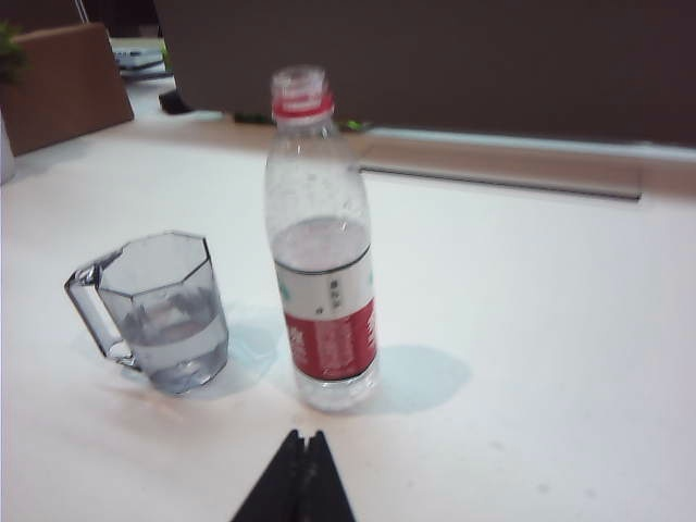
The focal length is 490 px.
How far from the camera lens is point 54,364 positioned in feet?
1.395

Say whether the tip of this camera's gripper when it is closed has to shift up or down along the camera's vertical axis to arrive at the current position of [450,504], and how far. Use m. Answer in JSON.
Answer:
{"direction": "down", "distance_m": 0.109}

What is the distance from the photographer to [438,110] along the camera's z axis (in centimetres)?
73.0

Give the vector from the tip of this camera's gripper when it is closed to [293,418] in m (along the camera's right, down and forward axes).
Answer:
(-0.035, 0.078, 0.262)

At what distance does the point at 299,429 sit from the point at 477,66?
53.7 cm

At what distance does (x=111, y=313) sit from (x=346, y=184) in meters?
0.197

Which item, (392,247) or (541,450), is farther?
(392,247)

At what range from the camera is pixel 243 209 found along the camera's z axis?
2.083 ft

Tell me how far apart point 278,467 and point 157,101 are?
116.2 cm

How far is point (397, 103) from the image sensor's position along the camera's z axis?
0.752m

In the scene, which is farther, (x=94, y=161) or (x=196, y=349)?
(x=94, y=161)

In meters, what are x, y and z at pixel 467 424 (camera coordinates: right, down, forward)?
(0.078, 0.114, 0.342)

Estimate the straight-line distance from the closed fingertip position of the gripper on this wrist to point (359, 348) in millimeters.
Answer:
235

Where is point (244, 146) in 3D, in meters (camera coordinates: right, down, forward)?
(-0.183, -0.188, 0.823)

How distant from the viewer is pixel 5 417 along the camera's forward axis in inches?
14.99

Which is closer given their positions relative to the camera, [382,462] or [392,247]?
[382,462]

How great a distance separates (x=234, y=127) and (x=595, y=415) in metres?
0.770

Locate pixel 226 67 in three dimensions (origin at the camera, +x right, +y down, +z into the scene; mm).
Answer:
(-219, -329, 853)

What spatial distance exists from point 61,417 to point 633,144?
747 mm

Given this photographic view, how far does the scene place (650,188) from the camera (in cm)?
58.6

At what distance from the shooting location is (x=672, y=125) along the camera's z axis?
2.006 ft

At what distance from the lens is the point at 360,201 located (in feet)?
0.900

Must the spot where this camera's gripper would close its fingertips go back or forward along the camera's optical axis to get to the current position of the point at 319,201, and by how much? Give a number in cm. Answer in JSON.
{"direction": "forward", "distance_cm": 17.0}

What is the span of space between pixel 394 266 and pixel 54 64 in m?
0.743

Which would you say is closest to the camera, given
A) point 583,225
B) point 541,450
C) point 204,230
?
point 541,450

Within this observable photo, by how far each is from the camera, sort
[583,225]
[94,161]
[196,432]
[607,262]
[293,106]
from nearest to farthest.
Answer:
[293,106], [196,432], [607,262], [583,225], [94,161]

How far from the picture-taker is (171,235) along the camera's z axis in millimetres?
379
